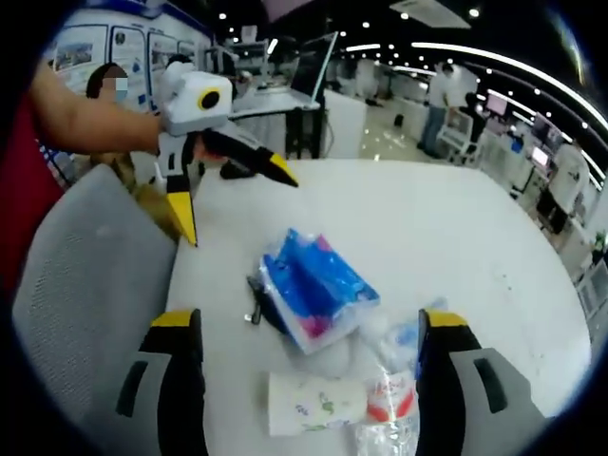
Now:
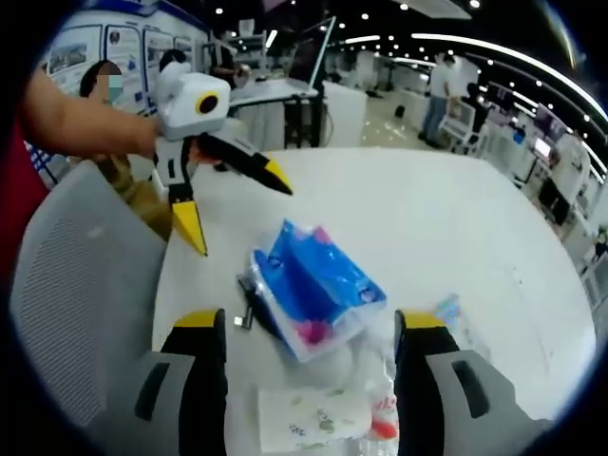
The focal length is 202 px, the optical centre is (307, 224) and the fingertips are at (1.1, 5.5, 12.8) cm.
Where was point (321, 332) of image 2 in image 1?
[323, 327]
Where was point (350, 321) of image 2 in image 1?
[348, 318]
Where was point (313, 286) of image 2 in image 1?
[315, 286]
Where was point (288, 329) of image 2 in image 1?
[293, 323]
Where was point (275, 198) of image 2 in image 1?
[280, 207]
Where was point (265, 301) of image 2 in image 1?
[273, 299]
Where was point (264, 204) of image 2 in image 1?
[271, 214]
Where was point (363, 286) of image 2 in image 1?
[359, 287]
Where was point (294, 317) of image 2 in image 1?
[300, 313]
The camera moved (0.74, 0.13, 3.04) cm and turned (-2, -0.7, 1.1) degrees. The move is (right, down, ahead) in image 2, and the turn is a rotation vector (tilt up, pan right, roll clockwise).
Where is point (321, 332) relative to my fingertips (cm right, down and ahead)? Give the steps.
Same point in image 1: (323, 327)
Lens distortion: too large to triangulate
Estimated depth ~ 15.8 cm
Right of the camera ~ 1.2 cm
Down from the camera ~ 9.5 cm
From the fingertips = (right, down, depth) - fingertips = (1.2, 9.5, 15.8) - (1.1, 5.5, 12.8) = (0.1, 4.0, 3.0) cm
If I closed now, would that point be between the fingertips? no
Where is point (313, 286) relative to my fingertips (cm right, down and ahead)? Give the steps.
Same point in image 1: (315, 286)
Lens distortion: small
Corrected for the turn = (315, 286) rotated by (2, 0.7, -1.1) degrees = (318, 278)
Disparity in y = 278 - 286 = -8 px, too small to triangulate
Estimated depth ~ 17.3 cm
Right of the camera ~ 0.5 cm
Down from the camera ~ 5.5 cm
From the fingertips = (right, down, depth) - fingertips = (0.5, 5.5, 17.3) - (1.1, 5.5, 12.8) = (-0.6, 0.0, 4.5) cm
If I closed now, would that point be between the fingertips? no
